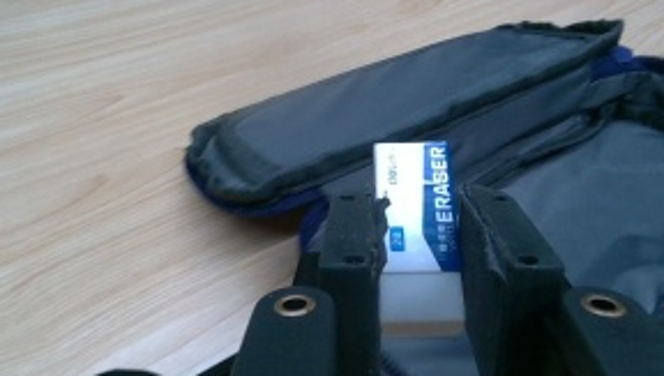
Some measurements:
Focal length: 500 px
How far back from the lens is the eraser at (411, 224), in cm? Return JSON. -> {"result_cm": 10.9}
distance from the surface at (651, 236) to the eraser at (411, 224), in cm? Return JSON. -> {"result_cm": 15.1}
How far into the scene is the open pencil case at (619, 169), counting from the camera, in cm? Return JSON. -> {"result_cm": 23.2}
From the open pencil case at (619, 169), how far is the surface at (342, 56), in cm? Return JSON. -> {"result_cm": 17.4}
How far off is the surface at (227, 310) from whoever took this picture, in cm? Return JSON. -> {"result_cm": 19.7}
